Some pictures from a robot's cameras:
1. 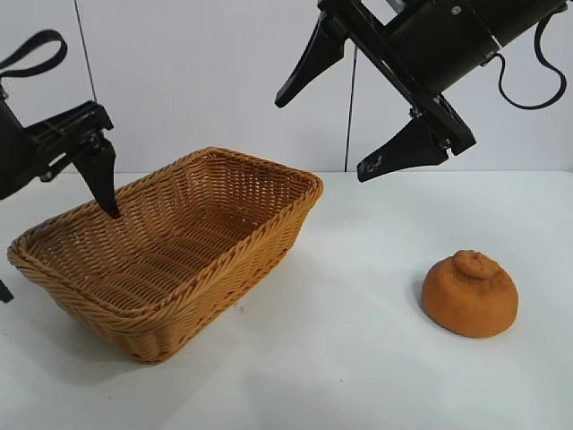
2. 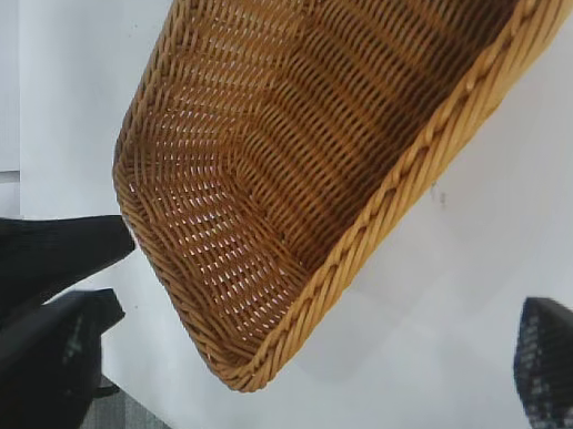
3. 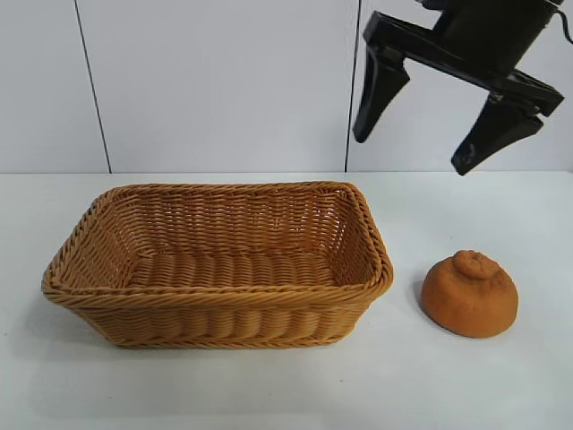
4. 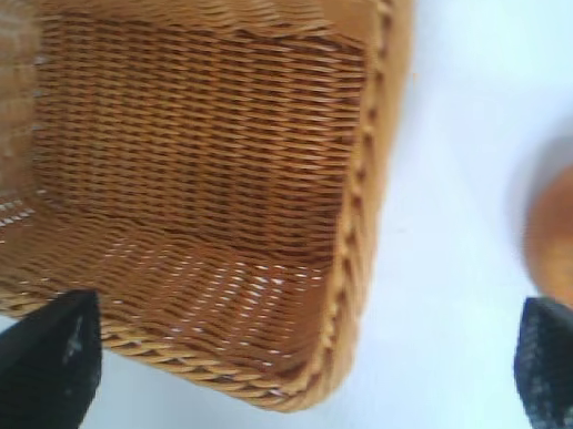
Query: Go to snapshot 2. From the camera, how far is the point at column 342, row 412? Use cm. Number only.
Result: 35.8
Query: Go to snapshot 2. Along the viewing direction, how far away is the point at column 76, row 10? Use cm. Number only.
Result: 55.2
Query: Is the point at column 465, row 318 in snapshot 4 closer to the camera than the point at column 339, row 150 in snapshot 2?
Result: yes
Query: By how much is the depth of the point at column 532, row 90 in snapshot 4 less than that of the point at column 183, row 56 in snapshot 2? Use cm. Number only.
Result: 6.8
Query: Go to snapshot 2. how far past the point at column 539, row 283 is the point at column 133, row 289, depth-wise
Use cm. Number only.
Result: 26.0
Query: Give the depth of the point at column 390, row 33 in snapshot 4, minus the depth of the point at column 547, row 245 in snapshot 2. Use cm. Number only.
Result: -7.0
